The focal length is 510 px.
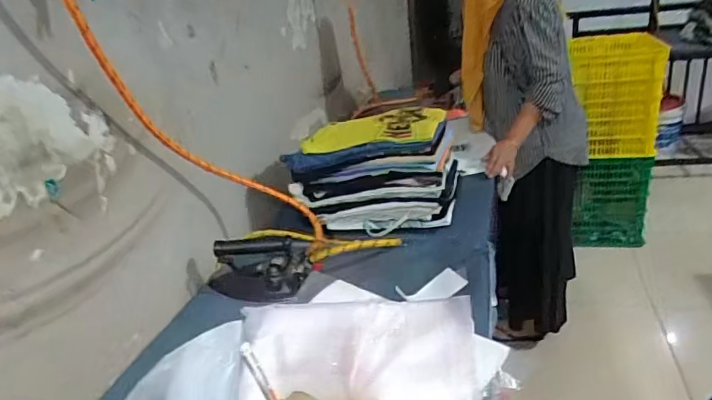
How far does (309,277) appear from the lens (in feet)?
3.331

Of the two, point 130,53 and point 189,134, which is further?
point 189,134

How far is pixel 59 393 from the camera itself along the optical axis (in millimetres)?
753

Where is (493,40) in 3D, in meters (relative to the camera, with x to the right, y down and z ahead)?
(0.397, -0.460, 1.480)

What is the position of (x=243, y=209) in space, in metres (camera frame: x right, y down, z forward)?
(-0.253, 0.022, 1.159)

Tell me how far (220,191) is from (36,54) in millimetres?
457

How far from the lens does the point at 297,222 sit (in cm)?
124.4

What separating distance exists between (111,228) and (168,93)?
1.330 ft

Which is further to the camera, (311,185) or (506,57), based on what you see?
(506,57)

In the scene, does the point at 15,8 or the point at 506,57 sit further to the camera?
the point at 506,57

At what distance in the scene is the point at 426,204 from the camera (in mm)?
1226

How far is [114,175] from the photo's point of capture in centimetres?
85.9

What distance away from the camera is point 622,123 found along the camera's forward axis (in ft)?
7.018

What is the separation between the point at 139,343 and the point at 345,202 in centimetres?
55.8

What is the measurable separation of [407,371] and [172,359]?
475 mm

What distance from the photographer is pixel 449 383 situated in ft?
2.365

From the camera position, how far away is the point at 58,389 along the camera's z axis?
0.751 m

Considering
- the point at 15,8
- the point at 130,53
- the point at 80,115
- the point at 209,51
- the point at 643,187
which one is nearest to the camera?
the point at 15,8

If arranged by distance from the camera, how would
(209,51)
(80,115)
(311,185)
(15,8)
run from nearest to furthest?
1. (15,8)
2. (80,115)
3. (209,51)
4. (311,185)

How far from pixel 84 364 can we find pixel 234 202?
0.450 m

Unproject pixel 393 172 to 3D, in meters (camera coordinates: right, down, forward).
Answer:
(0.087, -0.063, 1.179)

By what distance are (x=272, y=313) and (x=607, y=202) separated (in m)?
1.979

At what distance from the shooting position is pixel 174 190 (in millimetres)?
1018
